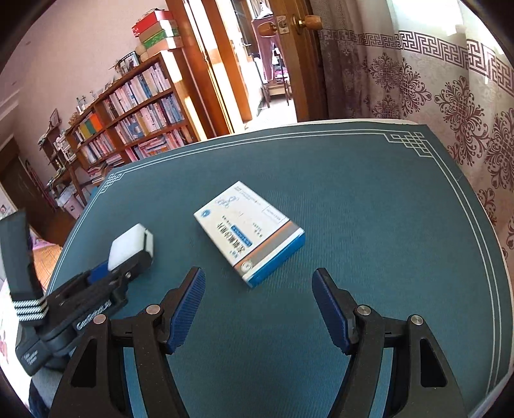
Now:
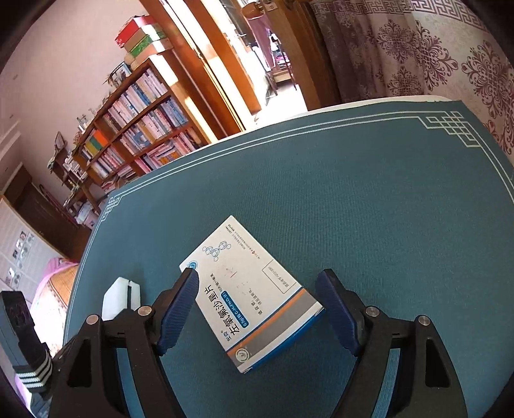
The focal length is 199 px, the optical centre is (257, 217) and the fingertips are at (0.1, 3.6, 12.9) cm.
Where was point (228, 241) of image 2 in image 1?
[237, 196]
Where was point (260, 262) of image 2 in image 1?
[260, 207]
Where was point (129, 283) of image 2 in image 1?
[146, 231]
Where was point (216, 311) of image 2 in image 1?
[226, 238]
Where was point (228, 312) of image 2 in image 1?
[236, 238]
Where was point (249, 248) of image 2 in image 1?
[252, 199]
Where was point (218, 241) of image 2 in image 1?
[228, 196]
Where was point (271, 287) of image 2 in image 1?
[269, 220]
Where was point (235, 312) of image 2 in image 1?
[242, 237]
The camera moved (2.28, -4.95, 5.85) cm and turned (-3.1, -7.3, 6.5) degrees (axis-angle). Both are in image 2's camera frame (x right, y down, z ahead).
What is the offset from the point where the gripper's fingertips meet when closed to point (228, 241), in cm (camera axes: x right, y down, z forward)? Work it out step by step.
In image 1: (237, 196)
Lens distortion: small
Corrected for the turn = (237, 196) rotated by (3.1, 7.3, -6.5) degrees = (259, 186)
Shift in y = 186 - 241 = -55 px
Pixels from centre = 186 - 217 = -31 px
Depth = (focal length × move down - pixels from centre × move ahead) / shift = (199 × (-4.95) - (-31) × 5.85) / (-55) = (-985.05 - (-181.35)) / (-55) = -803.7 / (-55) = 14.6 cm
Right of the camera = (x - centre x) × depth / focal length = (228 - 257) × 14.6 / 199 = -2.1 cm
Down from the camera = (y - centre y) × depth / focal length = (241 - 217) × 14.6 / 199 = 1.8 cm
Offset = (right, down, depth) - fingertips = (-2.1, 1.8, 14.6) - (0.1, 3.6, 12.9) = (-2.2, -1.8, 1.7) cm
If I closed now, would that point be between the fingertips? no
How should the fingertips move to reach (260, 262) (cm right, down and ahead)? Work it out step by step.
In image 1: (260, 207)
Lens distortion: small
Corrected for the turn = (260, 207) rotated by (3.1, 7.3, -6.5) degrees = (284, 194)
Shift in y = 194 - 262 = -68 px
Pixels from centre = 194 - 217 = -23 px
Depth = (focal length × move down - pixels from centre × move ahead) / shift = (199 × (-4.95) - (-23) × 5.85) / (-68) = (-985.05 - (-134.55)) / (-68) = -850.5 / (-68) = 12.5 cm
Right of the camera = (x - centre x) × depth / focal length = (260 - 257) × 12.5 / 199 = 0.2 cm
Down from the camera = (y - centre y) × depth / focal length = (262 - 217) × 12.5 / 199 = 2.8 cm
Offset = (right, down, depth) - fingertips = (0.2, 2.8, 12.5) - (0.1, 3.6, 12.9) = (0.1, -0.8, -0.4) cm
If I closed now, would that point be between the fingertips? yes
